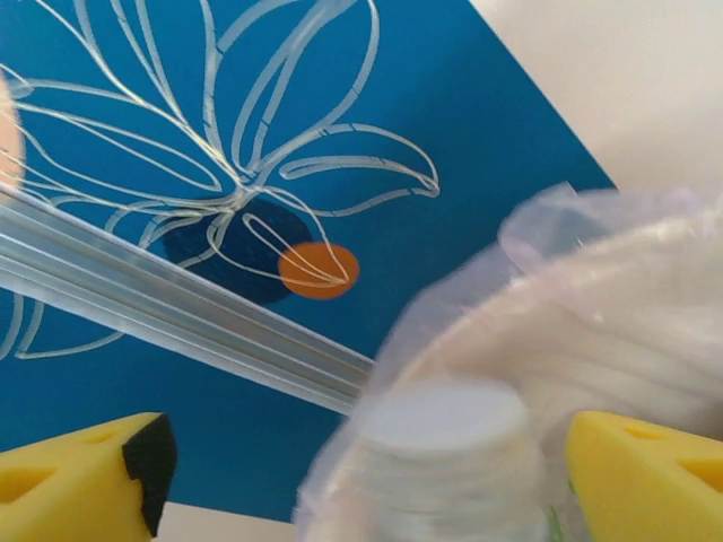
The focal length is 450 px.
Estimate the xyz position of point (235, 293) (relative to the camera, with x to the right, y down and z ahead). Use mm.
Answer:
(-98, 18, 345)

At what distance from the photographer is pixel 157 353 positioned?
31.6 centimetres

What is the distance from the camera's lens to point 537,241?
0.135m

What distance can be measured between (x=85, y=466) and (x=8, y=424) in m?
0.227

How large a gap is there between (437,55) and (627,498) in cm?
21.0

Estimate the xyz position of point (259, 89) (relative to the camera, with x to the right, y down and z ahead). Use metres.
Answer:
(-0.054, -0.095, 0.232)

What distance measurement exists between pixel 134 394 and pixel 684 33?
37.7 centimetres

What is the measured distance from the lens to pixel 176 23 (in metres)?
0.207

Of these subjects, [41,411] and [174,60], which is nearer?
[174,60]

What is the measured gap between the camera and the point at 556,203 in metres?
0.134

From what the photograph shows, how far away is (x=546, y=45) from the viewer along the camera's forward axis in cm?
22.3

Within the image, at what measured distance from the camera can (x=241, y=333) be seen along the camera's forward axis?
1.150 feet

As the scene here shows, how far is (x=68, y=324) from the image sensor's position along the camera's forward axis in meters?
0.282

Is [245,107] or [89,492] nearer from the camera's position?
[89,492]

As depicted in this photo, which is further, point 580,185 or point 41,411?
point 580,185

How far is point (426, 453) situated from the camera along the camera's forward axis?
13.1 centimetres

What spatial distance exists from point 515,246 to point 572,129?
158 mm
